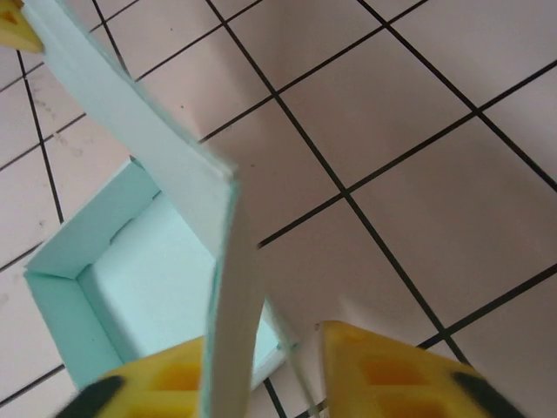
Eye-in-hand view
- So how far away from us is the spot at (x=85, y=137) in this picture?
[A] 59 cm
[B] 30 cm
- B
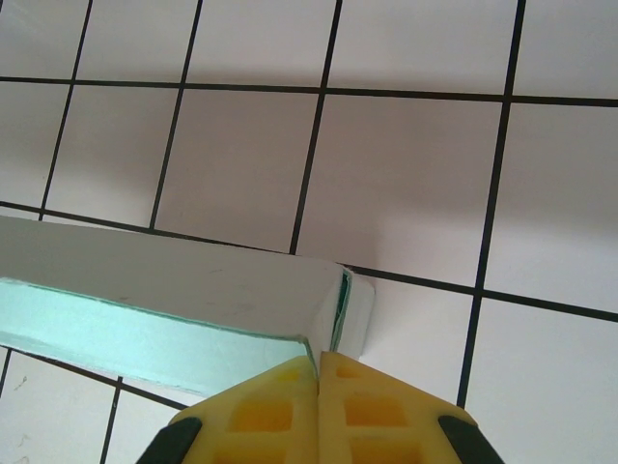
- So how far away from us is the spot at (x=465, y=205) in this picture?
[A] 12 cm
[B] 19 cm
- B
